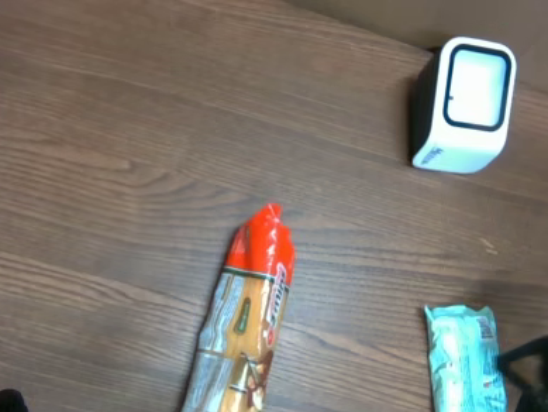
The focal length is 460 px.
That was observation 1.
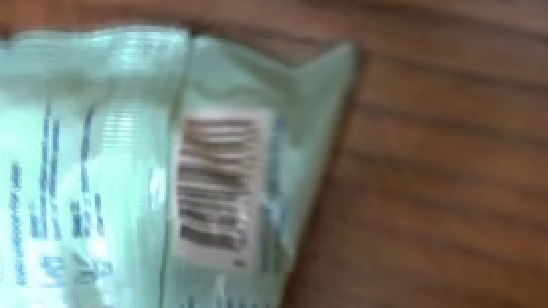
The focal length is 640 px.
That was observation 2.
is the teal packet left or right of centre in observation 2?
left
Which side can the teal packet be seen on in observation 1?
right
